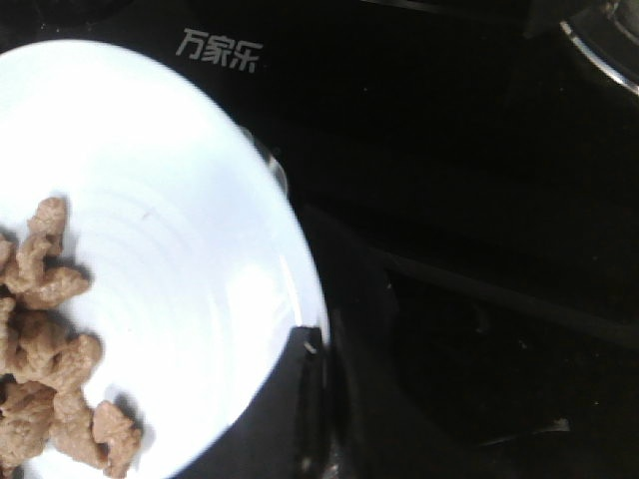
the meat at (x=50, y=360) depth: 153 millimetres
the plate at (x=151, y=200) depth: 149 millimetres
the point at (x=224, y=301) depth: 141 millimetres
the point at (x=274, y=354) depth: 132 millimetres
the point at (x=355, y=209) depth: 214 millimetres
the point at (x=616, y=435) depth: 176 millimetres
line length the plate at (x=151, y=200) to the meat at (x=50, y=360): 59 millimetres
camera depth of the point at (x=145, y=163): 146 millimetres
